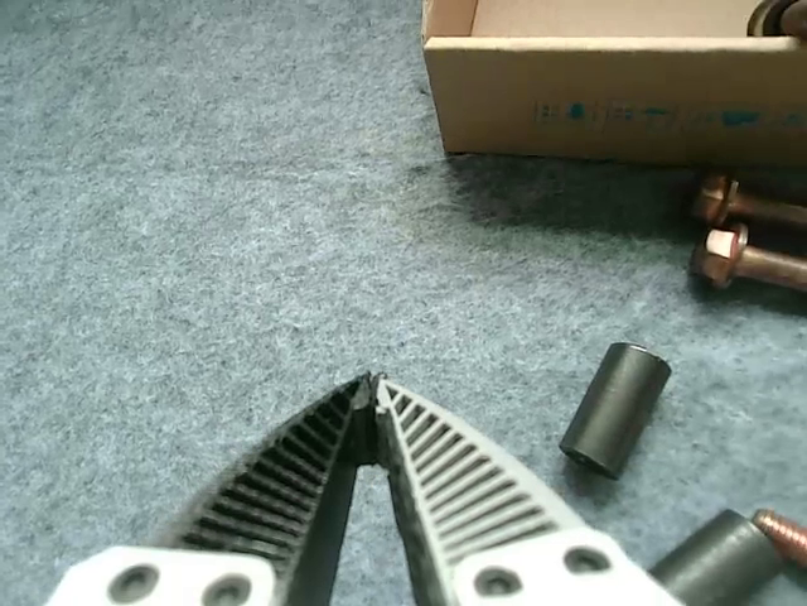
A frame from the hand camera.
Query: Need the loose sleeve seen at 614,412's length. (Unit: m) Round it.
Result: 0.03m
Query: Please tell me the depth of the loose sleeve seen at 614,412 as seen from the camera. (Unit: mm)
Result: 151mm
